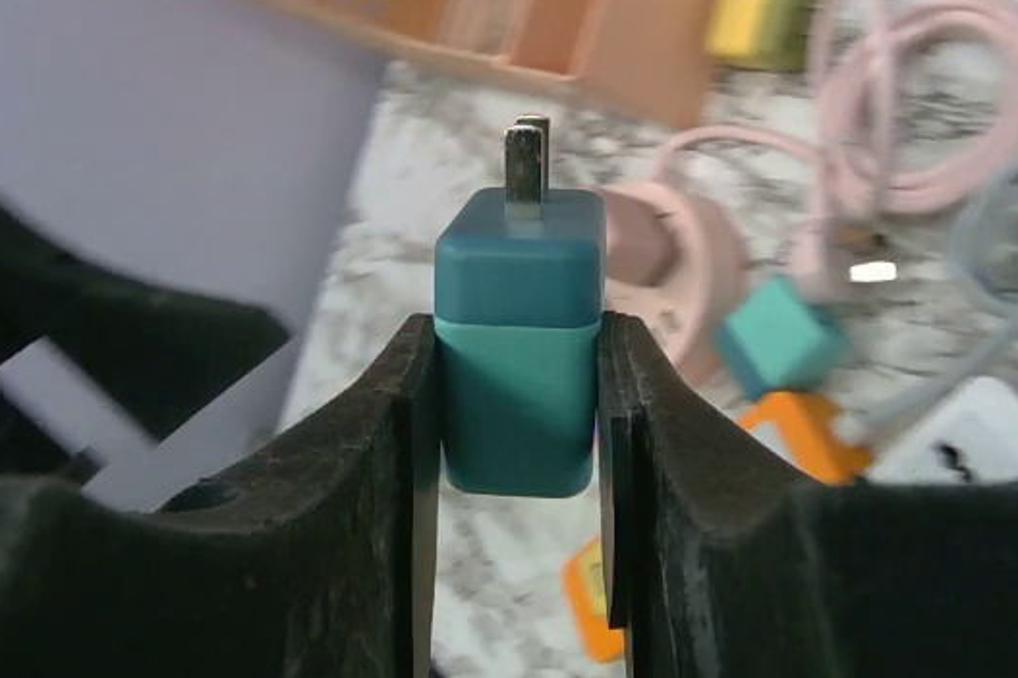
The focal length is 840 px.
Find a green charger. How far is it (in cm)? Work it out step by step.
Pixel: (522, 240)
Endpoints: (519, 120), (519, 495)
Apparent span = 495 - 120 = 375 px
Real span ~ 6.0 cm
Distance from the camera = focal length * real span / apparent span = 840 * 6.0 / 375 = 13.4 cm
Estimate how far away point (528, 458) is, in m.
0.132
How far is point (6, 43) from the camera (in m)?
0.608
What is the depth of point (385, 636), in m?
0.080
